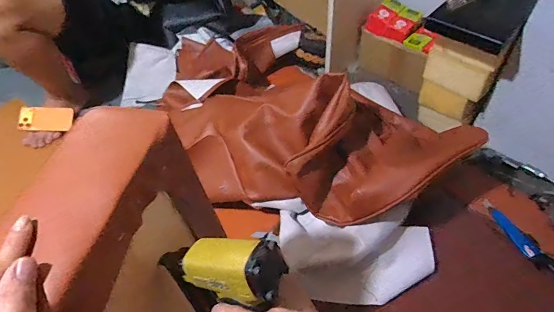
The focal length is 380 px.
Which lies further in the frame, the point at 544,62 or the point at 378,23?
the point at 378,23

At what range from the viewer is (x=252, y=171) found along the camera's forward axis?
0.846 metres

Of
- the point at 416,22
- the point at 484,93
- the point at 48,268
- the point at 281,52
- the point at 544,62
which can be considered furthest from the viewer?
the point at 281,52

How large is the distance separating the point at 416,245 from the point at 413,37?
585 mm

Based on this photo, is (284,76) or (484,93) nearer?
(484,93)

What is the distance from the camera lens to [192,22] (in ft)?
4.219

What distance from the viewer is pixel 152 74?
50.45 inches

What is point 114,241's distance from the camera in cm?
32.9

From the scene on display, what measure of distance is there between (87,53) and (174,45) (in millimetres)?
276

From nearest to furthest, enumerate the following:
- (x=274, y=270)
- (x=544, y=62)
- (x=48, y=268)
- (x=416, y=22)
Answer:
1. (x=48, y=268)
2. (x=274, y=270)
3. (x=544, y=62)
4. (x=416, y=22)

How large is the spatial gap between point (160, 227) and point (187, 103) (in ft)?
2.289

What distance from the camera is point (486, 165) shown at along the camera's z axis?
95.2 cm

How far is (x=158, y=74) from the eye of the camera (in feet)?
4.197

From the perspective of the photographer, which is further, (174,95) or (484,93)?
(174,95)

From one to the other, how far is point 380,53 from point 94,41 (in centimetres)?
87.8

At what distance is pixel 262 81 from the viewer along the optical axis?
1.214 metres

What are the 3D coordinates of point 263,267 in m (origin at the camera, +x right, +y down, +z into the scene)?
(-0.012, 0.097, 0.323)

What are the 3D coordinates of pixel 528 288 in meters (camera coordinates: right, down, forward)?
(0.520, 0.274, 0.778)

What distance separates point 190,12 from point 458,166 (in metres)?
0.951

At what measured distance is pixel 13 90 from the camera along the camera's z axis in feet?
4.244

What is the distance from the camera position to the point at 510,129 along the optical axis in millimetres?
992

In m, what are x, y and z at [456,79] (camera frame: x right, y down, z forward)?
(0.426, -0.180, 0.911)

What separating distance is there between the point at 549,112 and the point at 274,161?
0.645 meters
